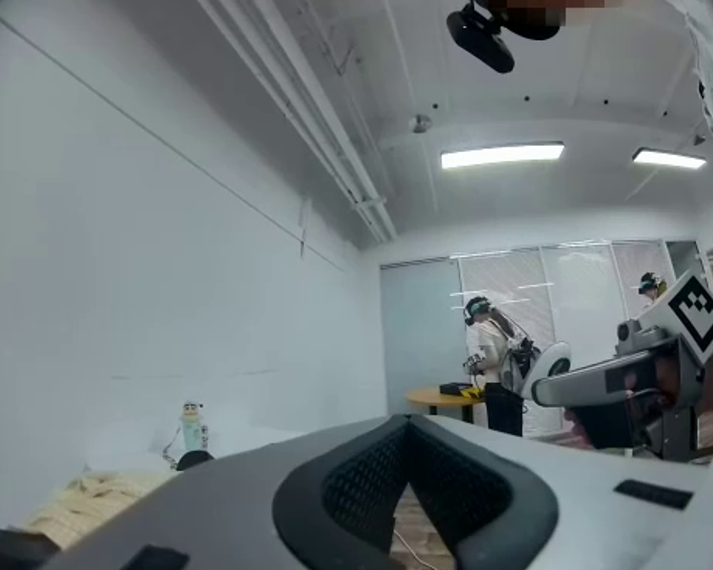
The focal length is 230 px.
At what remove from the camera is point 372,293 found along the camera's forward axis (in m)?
3.130

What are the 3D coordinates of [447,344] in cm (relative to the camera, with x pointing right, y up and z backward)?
(108.0, -72.1, -261.6)

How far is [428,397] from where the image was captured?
192.3 centimetres

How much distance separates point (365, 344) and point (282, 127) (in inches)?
100.65

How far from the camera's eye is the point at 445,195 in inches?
121.40

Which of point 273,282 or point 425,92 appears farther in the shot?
point 425,92

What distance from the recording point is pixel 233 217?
143.1 cm

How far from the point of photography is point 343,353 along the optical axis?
97.67 inches

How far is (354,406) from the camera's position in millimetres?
2482

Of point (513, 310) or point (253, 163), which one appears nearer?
point (253, 163)

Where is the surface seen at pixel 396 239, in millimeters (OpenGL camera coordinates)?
(535, 644, -3218)

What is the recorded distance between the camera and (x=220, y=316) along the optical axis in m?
1.266

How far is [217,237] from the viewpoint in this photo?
1.310 metres

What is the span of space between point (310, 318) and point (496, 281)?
2.211 meters

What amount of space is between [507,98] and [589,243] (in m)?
2.132

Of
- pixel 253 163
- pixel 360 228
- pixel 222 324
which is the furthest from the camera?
pixel 360 228

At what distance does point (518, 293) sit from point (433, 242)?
1294 mm

